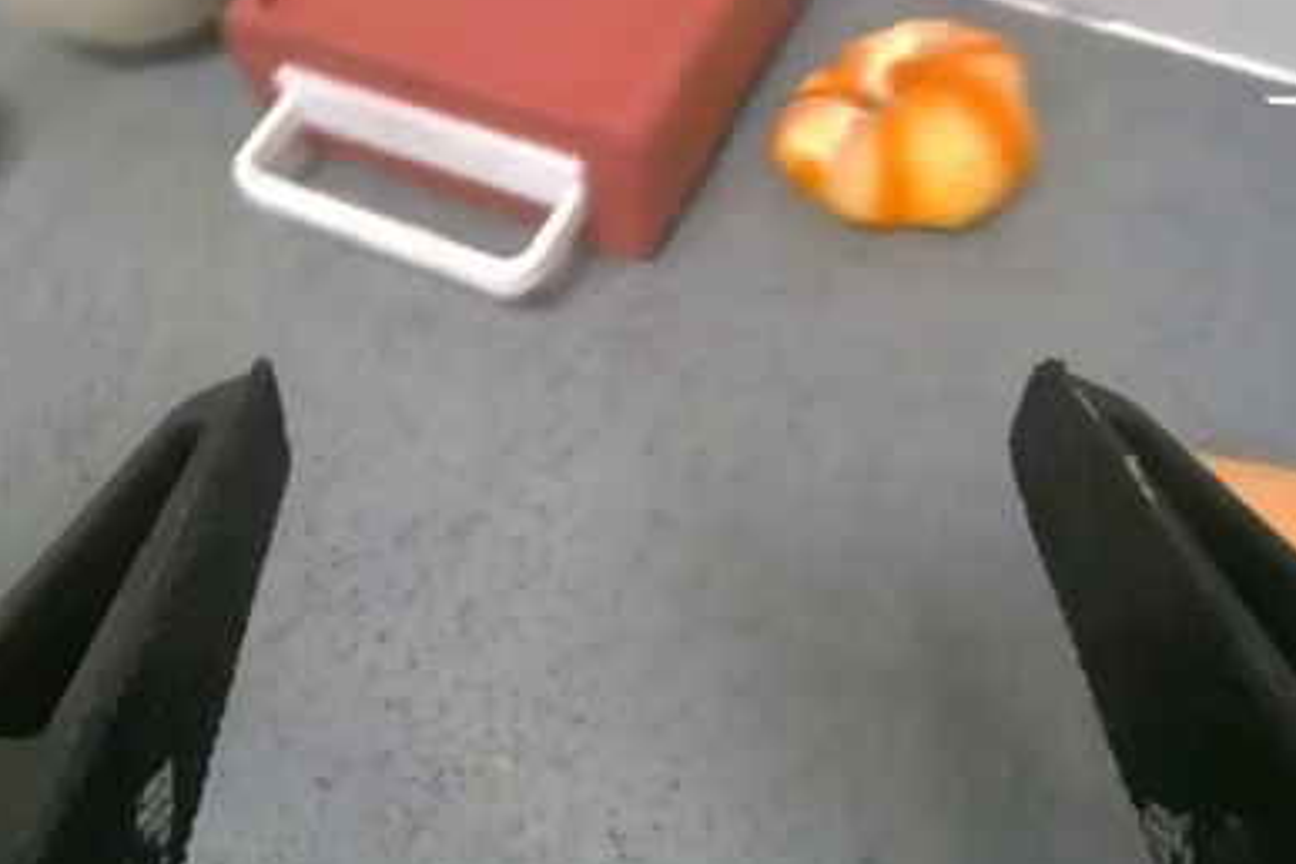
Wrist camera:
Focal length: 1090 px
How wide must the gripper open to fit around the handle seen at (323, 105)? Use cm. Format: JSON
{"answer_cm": 6}

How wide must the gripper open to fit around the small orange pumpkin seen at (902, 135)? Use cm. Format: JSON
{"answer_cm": 10}

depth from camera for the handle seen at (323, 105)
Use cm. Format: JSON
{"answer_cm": 47}

